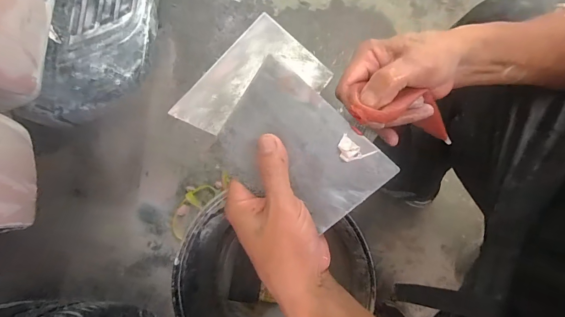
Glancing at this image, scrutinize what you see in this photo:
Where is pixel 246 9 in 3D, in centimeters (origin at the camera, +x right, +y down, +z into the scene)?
(-10.7, -44.6, 94.9)

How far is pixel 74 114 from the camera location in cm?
47.7

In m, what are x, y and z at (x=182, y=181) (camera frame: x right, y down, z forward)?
(-0.259, 0.060, 0.819)

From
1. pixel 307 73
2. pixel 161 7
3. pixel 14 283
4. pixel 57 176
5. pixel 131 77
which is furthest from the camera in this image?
pixel 161 7

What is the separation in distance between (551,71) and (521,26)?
2.16 inches

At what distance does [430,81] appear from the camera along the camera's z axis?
0.26 m

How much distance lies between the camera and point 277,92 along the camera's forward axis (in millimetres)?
260

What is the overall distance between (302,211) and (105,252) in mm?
767

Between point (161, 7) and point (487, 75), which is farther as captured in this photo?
point (161, 7)

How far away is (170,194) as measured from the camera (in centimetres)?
81.5

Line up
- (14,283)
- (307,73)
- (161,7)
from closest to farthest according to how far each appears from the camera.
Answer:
(307,73) → (14,283) → (161,7)

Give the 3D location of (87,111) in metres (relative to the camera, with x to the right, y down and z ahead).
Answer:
(-0.300, -0.072, 0.488)

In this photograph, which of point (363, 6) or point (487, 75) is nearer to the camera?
point (487, 75)

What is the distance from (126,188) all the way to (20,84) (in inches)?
23.45

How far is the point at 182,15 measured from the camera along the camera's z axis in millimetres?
953

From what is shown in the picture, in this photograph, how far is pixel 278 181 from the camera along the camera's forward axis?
0.768 ft

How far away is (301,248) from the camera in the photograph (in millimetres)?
221

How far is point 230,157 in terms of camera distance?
0.843 feet

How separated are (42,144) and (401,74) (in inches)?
36.59

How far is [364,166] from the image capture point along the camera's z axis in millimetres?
263

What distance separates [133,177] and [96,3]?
0.49m

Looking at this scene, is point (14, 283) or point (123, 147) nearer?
point (14, 283)

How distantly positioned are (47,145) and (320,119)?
87.1 cm
